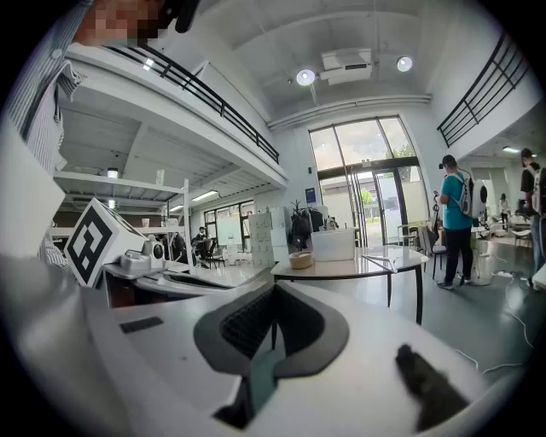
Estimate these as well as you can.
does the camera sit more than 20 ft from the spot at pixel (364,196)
No

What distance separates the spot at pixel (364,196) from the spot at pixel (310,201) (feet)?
5.9

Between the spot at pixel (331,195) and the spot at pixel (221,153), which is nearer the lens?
spot at pixel (221,153)

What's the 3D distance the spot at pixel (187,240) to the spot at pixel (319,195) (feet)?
12.1

